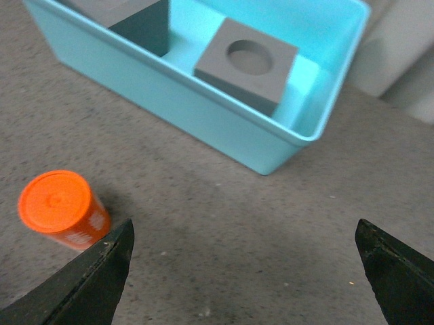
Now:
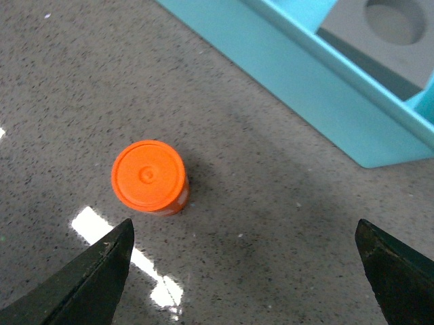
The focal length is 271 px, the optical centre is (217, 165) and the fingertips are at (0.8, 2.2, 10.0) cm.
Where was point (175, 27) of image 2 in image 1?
[84, 84]
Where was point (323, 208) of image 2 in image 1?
[235, 215]
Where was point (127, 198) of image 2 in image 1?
[35, 224]
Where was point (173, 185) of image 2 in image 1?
[80, 205]
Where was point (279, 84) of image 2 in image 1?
[180, 119]
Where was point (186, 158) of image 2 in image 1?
[104, 192]
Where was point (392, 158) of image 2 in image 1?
[278, 161]
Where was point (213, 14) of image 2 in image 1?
[113, 68]
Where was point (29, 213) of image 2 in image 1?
out of view
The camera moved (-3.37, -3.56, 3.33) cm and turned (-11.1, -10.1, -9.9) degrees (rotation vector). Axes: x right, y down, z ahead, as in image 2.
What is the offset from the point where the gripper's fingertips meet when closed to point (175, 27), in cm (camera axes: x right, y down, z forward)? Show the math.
In image 1: (84, 84)
Lens distortion: small
Corrected for the turn = (84, 84) rotated by (11.1, 10.1, 9.9) degrees = (151, 11)
Shift in x = 151 - 175 = -24 px
Pixels from centre = 151 - 217 = -66 px
Depth = (focal length * move right - pixels from centre * move ahead) / shift = (271 * (-3.37) - (-66) * 3.33) / (-24) = (-913.27 - (-219.78)) / (-24) = -693.49 / (-24) = 28.9 cm
Right of the camera: about -4.6 cm
Down from the camera: about -14.9 cm
From the fingertips = (right, down, depth) - fingertips = (-4.6, -14.9, 28.9) - (0.8, 2.2, 10.0) = (-5.4, -17.1, 18.9) cm
Between the fingers? no
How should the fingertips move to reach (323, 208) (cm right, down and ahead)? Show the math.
In image 1: (235, 215)
Lens distortion: small
Corrected for the turn = (235, 215) rotated by (11.1, 10.1, 9.9) degrees = (279, 169)
Shift in x = 279 - 323 = -44 px
Pixels from centre = 279 - 217 = 62 px
Depth = (focal length * move right - pixels from centre * move ahead) / shift = (271 * (-3.37) - 62 * 3.33) / (-44) = (-913.27 - 206.46) / (-44) = -1119.73 / (-44) = 25.4 cm
Right of the camera = (x - centre x) * depth / focal length = (323 - 217) * 25.4 / 271 = 9.9 cm
Down from the camera = (y - centre y) * depth / focal length = (208 - 165) * 25.4 / 271 = 4.0 cm
From the fingertips = (right, down, depth) - fingertips = (9.9, 4.0, 25.4) - (0.8, 2.2, 10.0) = (9.1, 1.8, 15.4) cm
Between the fingers? no
